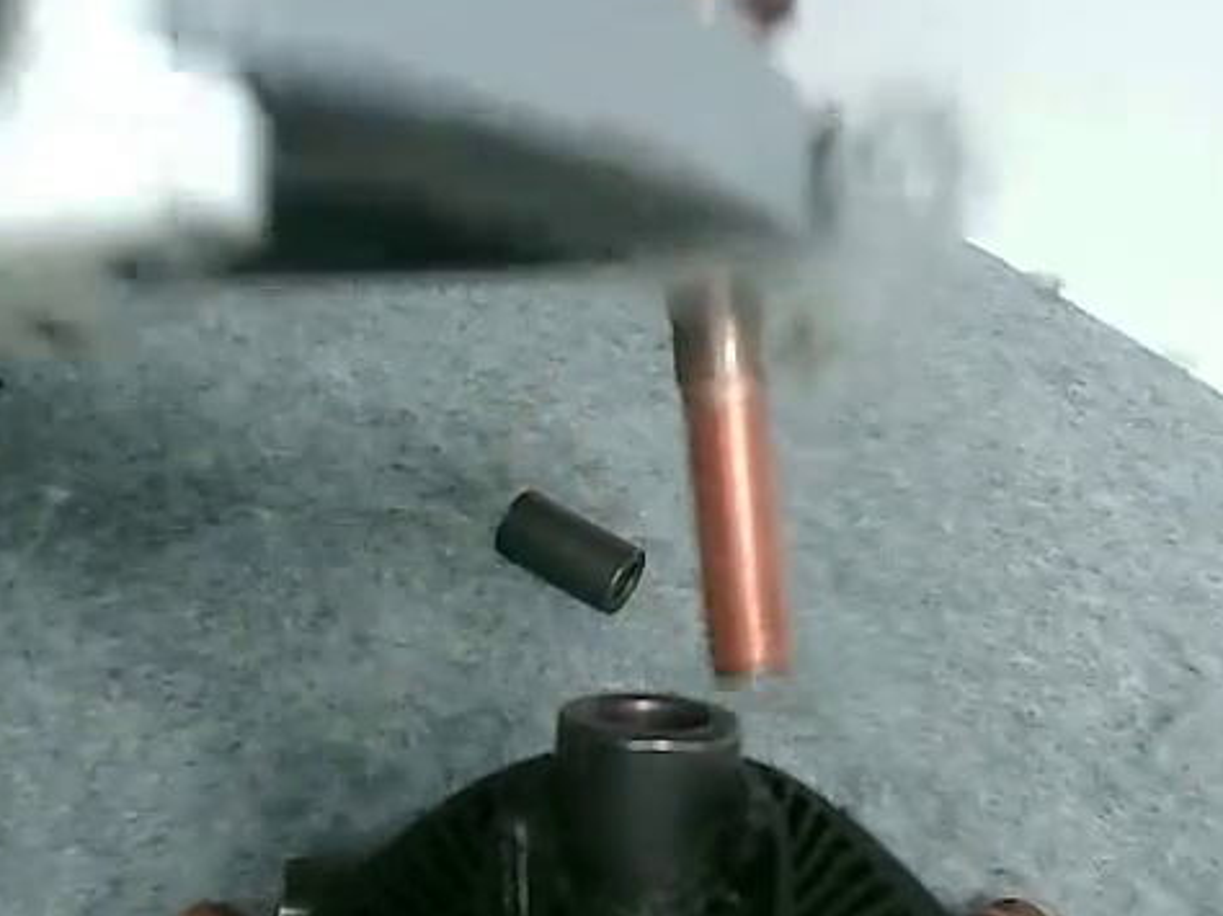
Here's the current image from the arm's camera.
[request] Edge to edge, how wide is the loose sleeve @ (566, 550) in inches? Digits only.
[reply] 0.7
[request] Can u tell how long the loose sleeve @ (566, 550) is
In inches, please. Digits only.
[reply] 1.4
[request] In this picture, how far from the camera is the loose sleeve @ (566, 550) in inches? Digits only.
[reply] 11.0
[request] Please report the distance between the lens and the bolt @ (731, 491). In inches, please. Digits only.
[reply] 4.6
